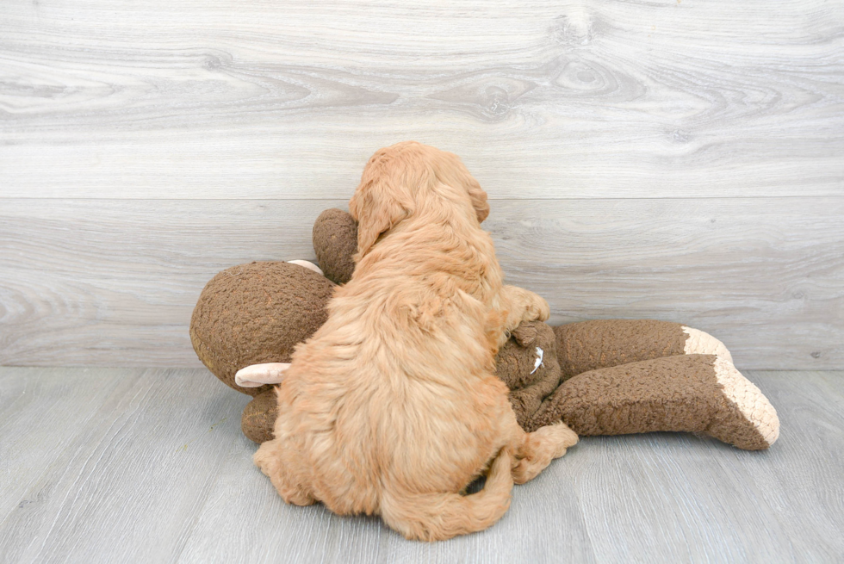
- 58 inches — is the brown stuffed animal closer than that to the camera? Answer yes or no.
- Yes
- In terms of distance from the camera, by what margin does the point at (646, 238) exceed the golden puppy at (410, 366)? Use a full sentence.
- The point at (646, 238) is more remote from the camera than the golden puppy at (410, 366) by 8.4 inches.
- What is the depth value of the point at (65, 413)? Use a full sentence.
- In this image, the depth of the point at (65, 413) is roughly 29.2 inches.
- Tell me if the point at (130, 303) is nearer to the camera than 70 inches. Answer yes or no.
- Yes
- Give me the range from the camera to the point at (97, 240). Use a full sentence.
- The point at (97, 240) is at a depth of 30.4 inches.
